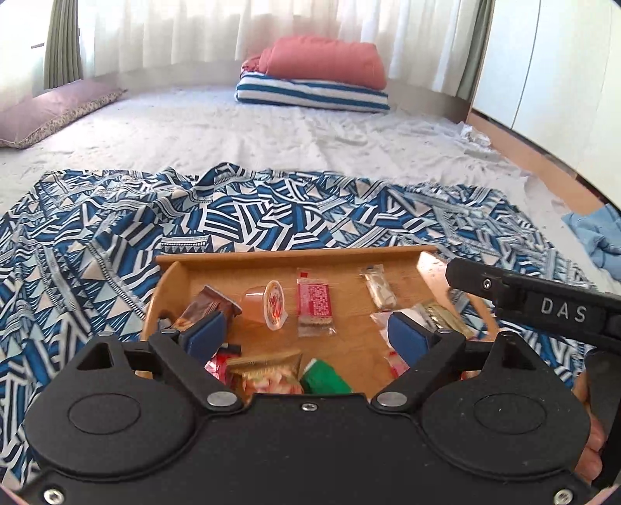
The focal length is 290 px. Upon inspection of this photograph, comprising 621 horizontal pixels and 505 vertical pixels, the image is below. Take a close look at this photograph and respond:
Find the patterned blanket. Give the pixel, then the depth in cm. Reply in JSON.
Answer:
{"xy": [117, 233], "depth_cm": 32.6}

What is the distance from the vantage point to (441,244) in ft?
1.46

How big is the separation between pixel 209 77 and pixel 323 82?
2.042 ft

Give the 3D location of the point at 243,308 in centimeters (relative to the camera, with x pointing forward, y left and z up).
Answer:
(27.2, 6.3, -6.1)

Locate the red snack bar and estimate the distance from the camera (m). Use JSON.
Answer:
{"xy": [313, 299], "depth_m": 0.310}

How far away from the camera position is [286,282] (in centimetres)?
33.3

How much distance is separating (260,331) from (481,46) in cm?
180.5

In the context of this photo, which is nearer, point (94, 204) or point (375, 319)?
point (375, 319)

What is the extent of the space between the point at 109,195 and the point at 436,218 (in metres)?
0.61

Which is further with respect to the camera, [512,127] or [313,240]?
[512,127]

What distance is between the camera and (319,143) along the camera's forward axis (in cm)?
72.6

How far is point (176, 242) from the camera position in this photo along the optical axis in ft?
1.19

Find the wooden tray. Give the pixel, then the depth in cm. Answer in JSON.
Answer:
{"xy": [295, 255], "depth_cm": 34.7}

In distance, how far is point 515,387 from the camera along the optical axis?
0.175 feet

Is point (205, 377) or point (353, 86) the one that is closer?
point (205, 377)

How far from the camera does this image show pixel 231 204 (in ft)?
1.47

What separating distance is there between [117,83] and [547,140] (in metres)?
2.08

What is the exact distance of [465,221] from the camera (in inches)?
20.43

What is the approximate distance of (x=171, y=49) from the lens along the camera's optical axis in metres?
1.09

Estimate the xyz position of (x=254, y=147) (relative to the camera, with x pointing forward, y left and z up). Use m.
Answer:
(0.670, 0.132, 0.237)
